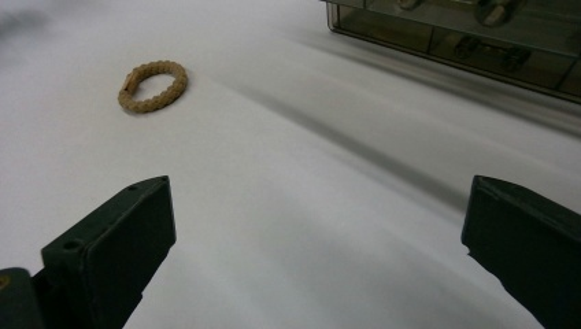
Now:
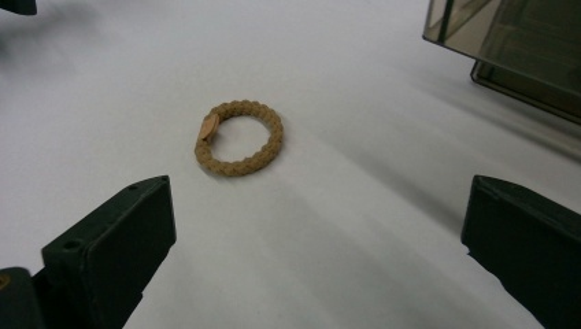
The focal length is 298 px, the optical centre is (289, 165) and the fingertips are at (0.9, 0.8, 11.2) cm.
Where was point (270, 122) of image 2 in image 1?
[177, 73]
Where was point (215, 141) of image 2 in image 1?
[136, 92]
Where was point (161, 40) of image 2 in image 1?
[100, 31]
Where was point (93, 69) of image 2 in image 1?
[42, 57]
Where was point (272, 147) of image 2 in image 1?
[175, 86]
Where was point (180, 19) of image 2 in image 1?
[117, 14]
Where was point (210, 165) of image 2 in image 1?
[128, 104]
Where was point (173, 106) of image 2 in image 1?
[105, 74]
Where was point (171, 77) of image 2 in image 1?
[106, 55]
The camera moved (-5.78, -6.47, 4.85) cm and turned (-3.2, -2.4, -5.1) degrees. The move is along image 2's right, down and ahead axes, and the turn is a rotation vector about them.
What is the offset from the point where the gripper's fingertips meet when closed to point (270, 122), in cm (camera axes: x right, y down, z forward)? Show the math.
Match in image 1: (177, 73)
Lens distortion: small
Corrected for the turn = (177, 73) rotated by (3.2, 2.4, 5.1) degrees = (198, 47)
Disparity in y = 47 - 122 = -75 px
Pixels from centre = 47 - 165 = -118 px
Depth = (focal length * move down - pixels from centre * move ahead) / disparity = (298 * (-6.47) - (-118) * 4.85) / (-75) = (-1928.06 - (-572.3)) / (-75) = -1355.76 / (-75) = 18.1 cm
Right of the camera = (x - centre x) * depth / focal length = (270 - 289) * 18.1 / 298 = -1.2 cm
Down from the camera = (y - centre y) * depth / focal length = (122 - 165) * 18.1 / 298 = -2.6 cm
Offset = (right, down, depth) - fingertips = (-1.2, -2.6, 18.1) - (0.9, 0.8, 11.2) = (-2.1, -3.4, 6.9) cm
Between the fingers? no
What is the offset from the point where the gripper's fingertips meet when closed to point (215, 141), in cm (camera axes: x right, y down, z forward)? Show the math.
Match in image 1: (136, 92)
Lens distortion: small
Corrected for the turn = (136, 92) rotated by (3.2, 2.4, 5.1) degrees = (157, 63)
Disparity in y = 63 - 141 = -78 px
Pixels from centre = 63 - 165 = -102 px
Depth = (focal length * move down - pixels from centre * move ahead) / disparity = (298 * (-6.47) - (-102) * 4.85) / (-78) = (-1928.06 - (-494.7)) / (-78) = -1433.36 / (-78) = 18.4 cm
Right of the camera = (x - centre x) * depth / focal length = (215 - 289) * 18.4 / 298 = -4.6 cm
Down from the camera = (y - centre y) * depth / focal length = (141 - 165) * 18.4 / 298 = -1.5 cm
Offset = (right, down, depth) - fingertips = (-4.6, -1.5, 18.4) - (0.9, 0.8, 11.2) = (-5.5, -2.3, 7.2) cm
Between the fingers? no
